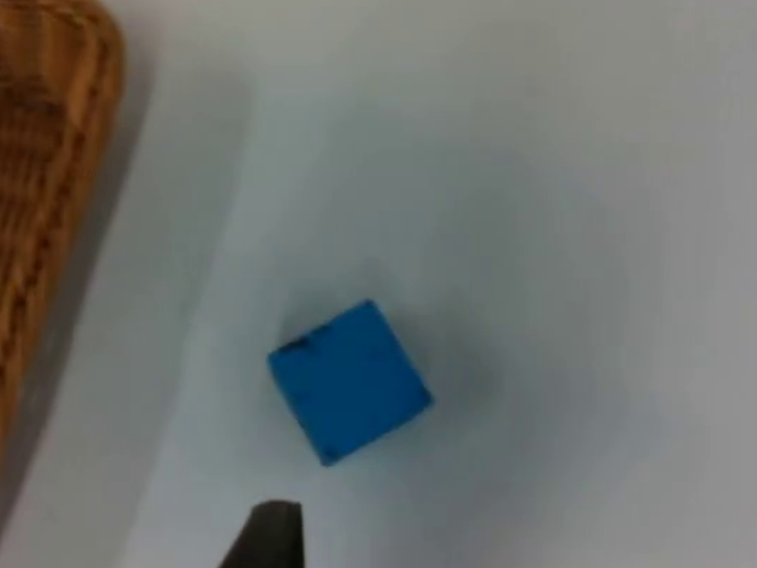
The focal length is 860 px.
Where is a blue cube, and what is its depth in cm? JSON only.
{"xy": [349, 380], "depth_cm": 34.1}
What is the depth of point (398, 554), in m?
0.375
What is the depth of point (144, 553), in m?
0.372
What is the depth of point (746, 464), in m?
0.389
